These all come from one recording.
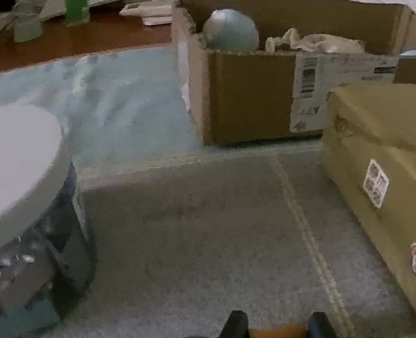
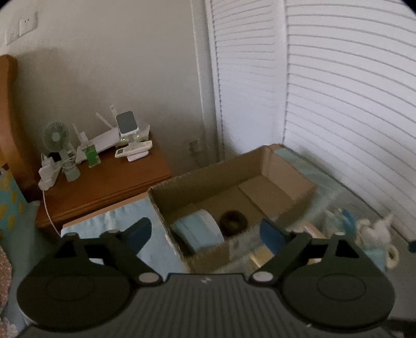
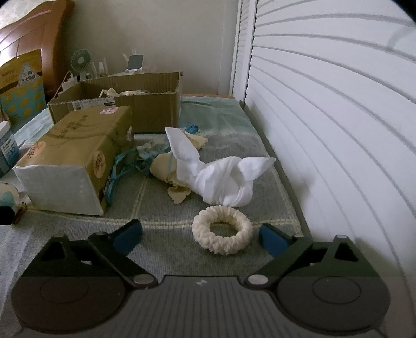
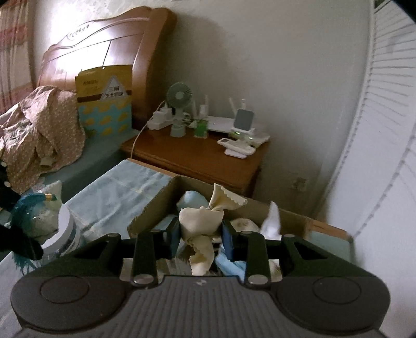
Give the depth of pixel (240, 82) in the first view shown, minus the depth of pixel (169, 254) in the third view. 10.6 cm
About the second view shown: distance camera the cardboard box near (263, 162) 36.6 cm
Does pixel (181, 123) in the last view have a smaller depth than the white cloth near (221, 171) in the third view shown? No
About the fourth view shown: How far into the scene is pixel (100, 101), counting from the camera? 67.5 cm
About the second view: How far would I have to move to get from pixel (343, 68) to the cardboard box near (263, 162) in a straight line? 25.6 cm
